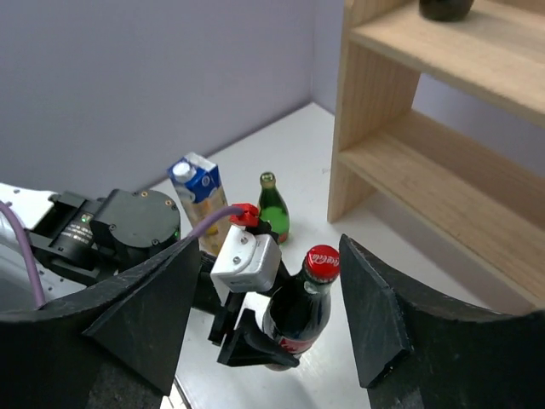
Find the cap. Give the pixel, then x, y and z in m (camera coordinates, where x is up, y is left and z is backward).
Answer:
(322, 262), at (-0.042, -0.030, -0.234)

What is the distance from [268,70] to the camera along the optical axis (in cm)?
89.1

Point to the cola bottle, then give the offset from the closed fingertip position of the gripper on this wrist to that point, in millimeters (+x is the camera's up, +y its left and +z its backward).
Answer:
[298,315], offset (-83, -23, -152)

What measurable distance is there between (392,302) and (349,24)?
43.1 centimetres

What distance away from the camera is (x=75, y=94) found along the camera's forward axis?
0.629 metres

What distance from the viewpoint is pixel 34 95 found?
58.7cm

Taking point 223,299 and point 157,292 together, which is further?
point 223,299

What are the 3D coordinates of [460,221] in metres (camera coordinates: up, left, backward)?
(-0.027, -0.263, -0.483)

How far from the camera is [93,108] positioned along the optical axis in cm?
66.6

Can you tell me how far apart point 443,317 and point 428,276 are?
0.667m

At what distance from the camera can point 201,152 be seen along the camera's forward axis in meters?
0.916

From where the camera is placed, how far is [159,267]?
10.6 centimetres

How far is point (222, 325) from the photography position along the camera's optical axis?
32.8cm

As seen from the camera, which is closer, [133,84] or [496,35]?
[496,35]

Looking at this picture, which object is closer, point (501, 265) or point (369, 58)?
point (501, 265)

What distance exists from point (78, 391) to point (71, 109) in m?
0.711

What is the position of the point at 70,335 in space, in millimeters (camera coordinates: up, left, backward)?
(-24, 38, -60)

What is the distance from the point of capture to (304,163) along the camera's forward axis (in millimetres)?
887

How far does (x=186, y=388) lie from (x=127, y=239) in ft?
1.372
